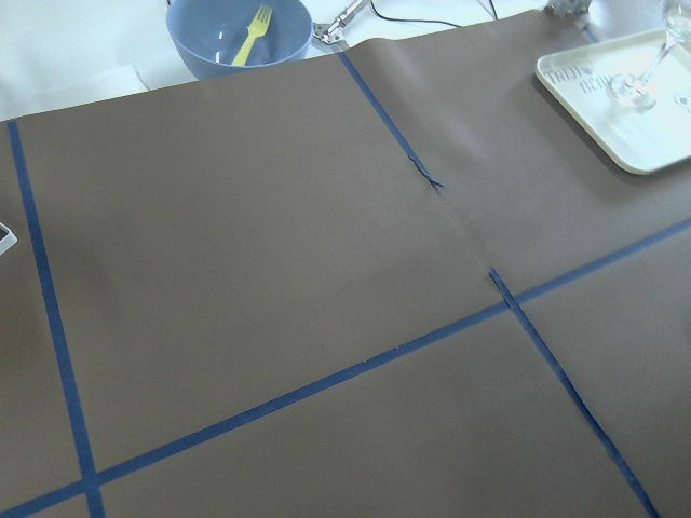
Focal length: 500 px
Would you say the spot at pixel (x=55, y=457) or the spot at pixel (x=230, y=202) is farther from the camera?
Of the pair the spot at pixel (x=55, y=457) and the spot at pixel (x=230, y=202), the one farther out is the spot at pixel (x=230, y=202).
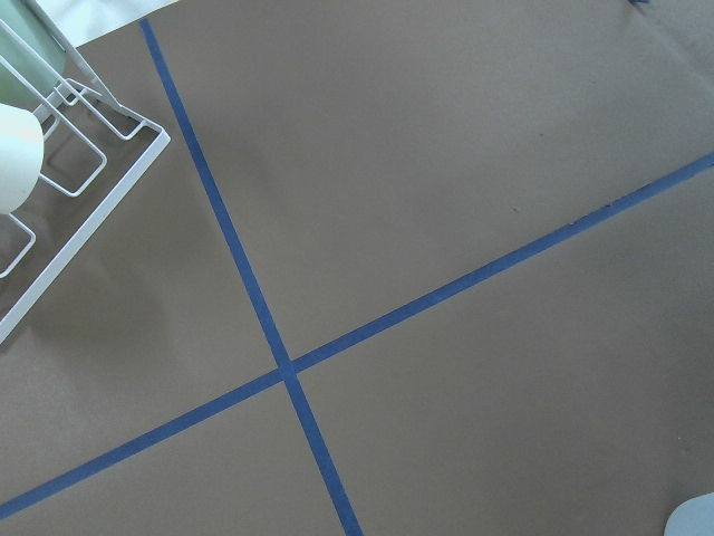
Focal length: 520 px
Would you say the spot at pixel (x=513, y=58) or the spot at pixel (x=493, y=426) is farther from the camera?
Of the pair the spot at pixel (x=513, y=58) and the spot at pixel (x=493, y=426), the one farther out is the spot at pixel (x=513, y=58).
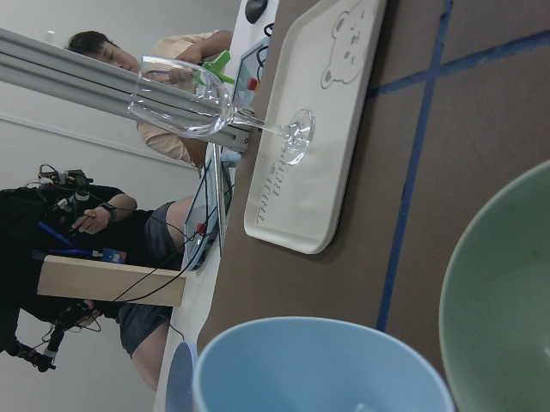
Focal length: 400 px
Would you say the spot at pixel (x=329, y=14) or the spot at pixel (x=128, y=272) is farther from the camera?
Of the pair the spot at pixel (x=329, y=14) and the spot at pixel (x=128, y=272), the one farther out is the spot at pixel (x=128, y=272).
